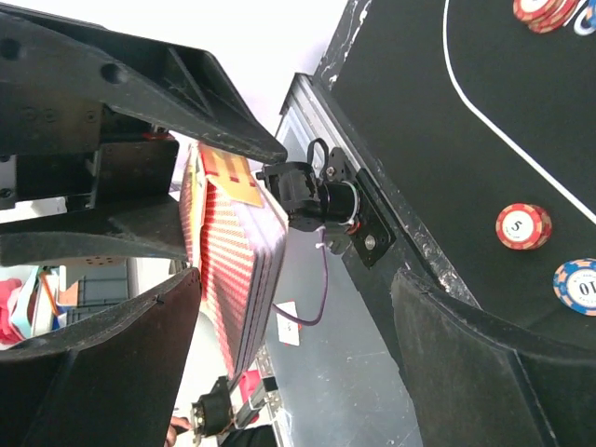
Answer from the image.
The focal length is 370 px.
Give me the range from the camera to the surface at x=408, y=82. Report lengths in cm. ~45.8 cm.
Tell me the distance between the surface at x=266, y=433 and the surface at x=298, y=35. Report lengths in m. ~1.001 m.
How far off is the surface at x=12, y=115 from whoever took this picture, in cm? ~14.4 cm.
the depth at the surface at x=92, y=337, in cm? ~7.7 cm.
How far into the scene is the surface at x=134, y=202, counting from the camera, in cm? ~21.6 cm.
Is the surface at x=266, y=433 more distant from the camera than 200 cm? No.
